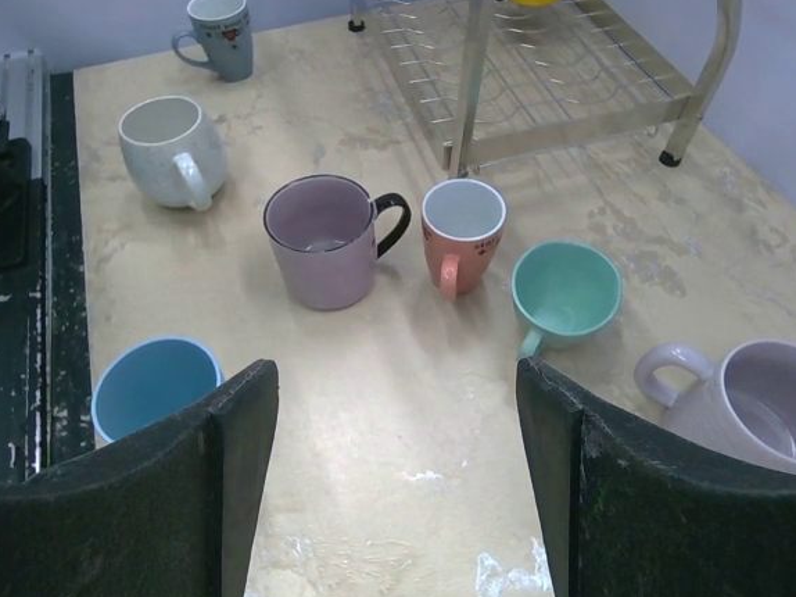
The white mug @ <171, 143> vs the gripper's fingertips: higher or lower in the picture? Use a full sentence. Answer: The white mug @ <171, 143> is higher in the picture.
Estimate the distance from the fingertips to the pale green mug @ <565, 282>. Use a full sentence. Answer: The pale green mug @ <565, 282> is located 13.9 inches from the end effector's fingertips.
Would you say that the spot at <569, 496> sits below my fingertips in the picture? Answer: Yes.
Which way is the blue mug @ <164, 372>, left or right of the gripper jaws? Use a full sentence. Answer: The blue mug @ <164, 372> is positioned to the gripper's left.
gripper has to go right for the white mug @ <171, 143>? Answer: no
